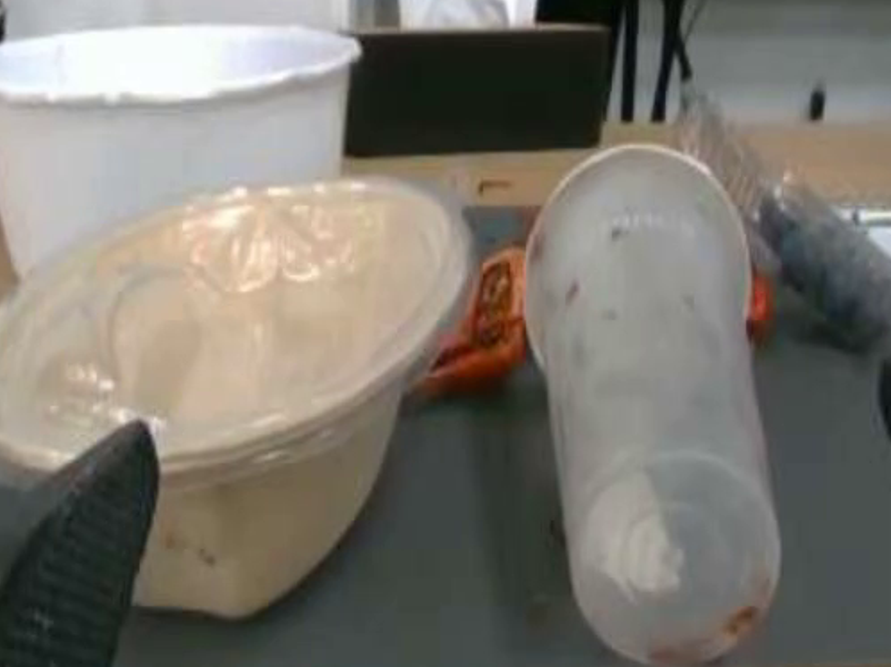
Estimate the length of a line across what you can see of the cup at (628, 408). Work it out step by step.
True span: about 6.1 cm
Opposite edges: (548, 417), (755, 395)
Span in pixels = sqrt((755 - 548)^2 + (417 - 395)^2) = 208 px
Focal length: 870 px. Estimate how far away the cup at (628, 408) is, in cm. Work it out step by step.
Distance = focal length * true span / span in pixels = 870 * 6.1 / 208 = 25.5 cm
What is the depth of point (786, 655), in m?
0.247
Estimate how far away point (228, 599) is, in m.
0.250
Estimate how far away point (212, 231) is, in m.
0.360
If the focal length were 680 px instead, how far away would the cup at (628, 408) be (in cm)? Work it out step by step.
Distance = focal length * true span / span in pixels = 680 * 6.1 / 208 = 19.9 cm
